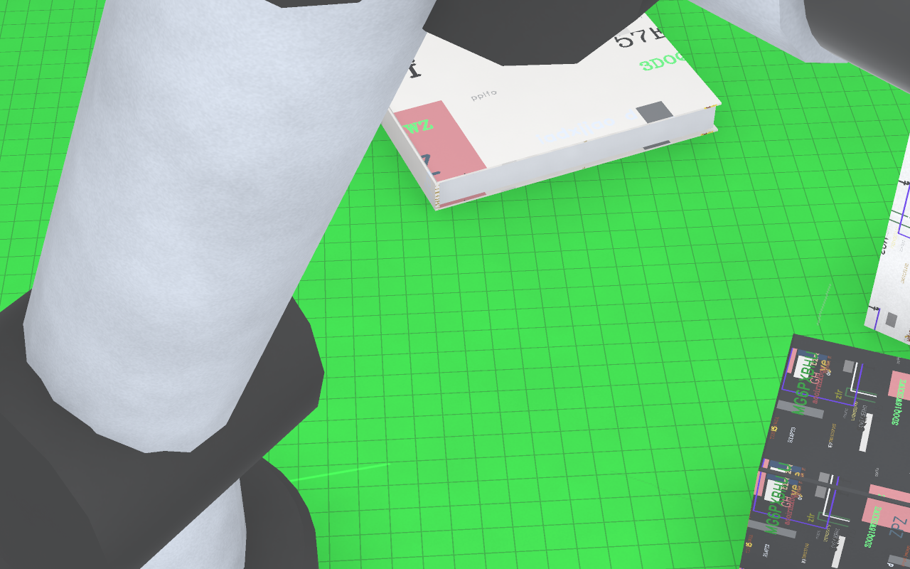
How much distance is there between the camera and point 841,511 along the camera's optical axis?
1.818ft

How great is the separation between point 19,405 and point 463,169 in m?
0.32

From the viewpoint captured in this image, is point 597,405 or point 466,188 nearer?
point 597,405

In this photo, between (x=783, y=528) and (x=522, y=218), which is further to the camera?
(x=522, y=218)

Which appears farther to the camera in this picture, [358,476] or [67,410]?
[358,476]

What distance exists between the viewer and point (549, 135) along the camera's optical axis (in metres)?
0.77

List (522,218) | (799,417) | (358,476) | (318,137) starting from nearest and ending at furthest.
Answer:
(318,137) → (799,417) → (358,476) → (522,218)

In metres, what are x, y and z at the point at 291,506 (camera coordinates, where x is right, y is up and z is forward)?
(-0.056, -0.076, 0.594)

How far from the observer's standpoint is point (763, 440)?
661 mm

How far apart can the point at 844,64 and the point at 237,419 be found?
1.416 feet

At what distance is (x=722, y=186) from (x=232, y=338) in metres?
0.38

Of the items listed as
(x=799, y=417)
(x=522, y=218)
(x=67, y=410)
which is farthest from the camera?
(x=522, y=218)

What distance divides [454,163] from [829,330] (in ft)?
0.57

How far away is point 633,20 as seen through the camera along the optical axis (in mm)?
308

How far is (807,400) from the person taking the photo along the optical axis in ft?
1.88

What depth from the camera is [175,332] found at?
425 mm

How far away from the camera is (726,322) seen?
0.71 metres

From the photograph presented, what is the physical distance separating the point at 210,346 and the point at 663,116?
38.5 centimetres

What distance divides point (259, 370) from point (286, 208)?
136 mm

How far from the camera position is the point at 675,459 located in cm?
65.5

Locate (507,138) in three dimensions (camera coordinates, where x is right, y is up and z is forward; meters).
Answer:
(0.023, 0.064, 0.764)

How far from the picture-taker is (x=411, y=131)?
767 mm

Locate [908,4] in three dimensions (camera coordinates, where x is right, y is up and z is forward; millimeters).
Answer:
(71, 44, 272)
